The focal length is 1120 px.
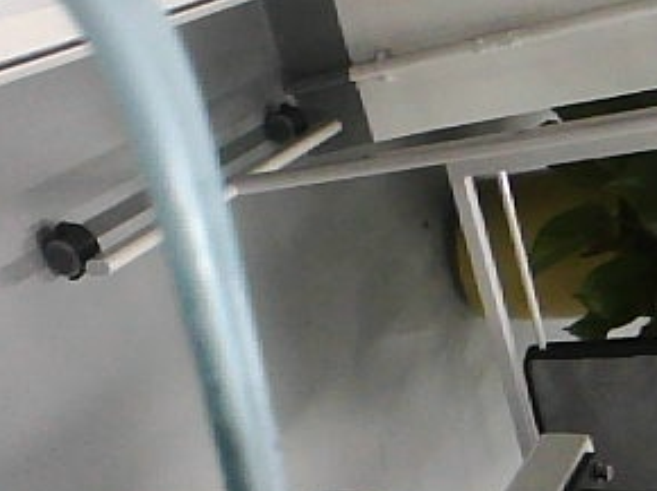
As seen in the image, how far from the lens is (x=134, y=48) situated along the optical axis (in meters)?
0.085

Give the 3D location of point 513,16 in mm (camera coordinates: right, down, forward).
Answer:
(242, -300, 1487)

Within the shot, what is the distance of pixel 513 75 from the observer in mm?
1518

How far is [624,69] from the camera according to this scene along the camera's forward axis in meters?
1.446

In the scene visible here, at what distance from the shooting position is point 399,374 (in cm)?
197.5

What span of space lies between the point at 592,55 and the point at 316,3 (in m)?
0.397

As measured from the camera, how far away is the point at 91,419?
4.143 feet

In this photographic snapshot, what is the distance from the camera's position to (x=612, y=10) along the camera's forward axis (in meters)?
1.422

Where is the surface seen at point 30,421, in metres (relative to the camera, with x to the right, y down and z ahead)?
(-0.321, 0.191, 1.182)

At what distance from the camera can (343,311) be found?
182.4 centimetres

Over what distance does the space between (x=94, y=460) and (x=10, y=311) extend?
0.686 feet

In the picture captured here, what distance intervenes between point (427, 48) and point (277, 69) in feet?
0.725

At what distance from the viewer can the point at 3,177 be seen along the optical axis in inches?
46.78

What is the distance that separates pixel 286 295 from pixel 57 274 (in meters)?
0.502

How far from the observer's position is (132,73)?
8.4 centimetres

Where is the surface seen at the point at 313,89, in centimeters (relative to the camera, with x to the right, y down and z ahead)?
(-2.2, -23.0, 164.7)

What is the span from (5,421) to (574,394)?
642 mm
